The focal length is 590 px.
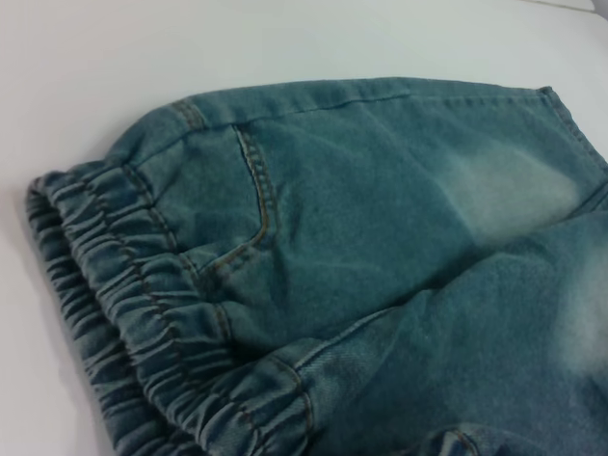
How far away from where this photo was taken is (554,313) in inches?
13.39

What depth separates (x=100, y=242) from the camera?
230mm

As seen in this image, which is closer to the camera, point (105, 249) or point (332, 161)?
point (105, 249)

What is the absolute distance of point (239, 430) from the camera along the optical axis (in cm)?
21.3

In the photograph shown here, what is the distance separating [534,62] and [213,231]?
18.55 inches

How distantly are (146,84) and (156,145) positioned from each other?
0.06 metres

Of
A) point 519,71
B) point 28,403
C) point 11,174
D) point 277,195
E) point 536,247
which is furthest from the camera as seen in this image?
point 519,71

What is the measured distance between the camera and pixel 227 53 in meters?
0.37

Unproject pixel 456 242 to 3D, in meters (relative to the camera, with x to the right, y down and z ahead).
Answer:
(0.094, 0.009, 0.365)

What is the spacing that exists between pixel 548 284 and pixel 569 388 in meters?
0.06

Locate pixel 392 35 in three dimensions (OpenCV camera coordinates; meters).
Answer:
(0.073, -0.159, 0.488)

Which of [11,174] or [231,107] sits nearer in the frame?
[11,174]

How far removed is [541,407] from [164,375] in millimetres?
207

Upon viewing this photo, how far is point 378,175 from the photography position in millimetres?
359

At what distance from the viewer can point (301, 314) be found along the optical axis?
0.861 ft

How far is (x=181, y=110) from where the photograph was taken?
29.4cm

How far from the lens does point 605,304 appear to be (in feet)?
1.23

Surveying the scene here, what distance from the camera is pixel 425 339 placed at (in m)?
0.29

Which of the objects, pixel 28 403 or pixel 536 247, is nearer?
pixel 28 403

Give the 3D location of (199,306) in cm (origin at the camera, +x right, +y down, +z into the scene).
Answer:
(-4.1, 3.1, 23.1)

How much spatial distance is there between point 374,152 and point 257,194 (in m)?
0.11

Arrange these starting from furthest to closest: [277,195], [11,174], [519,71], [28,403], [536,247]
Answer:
[519,71]
[536,247]
[277,195]
[11,174]
[28,403]

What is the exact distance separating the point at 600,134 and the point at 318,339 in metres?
0.46
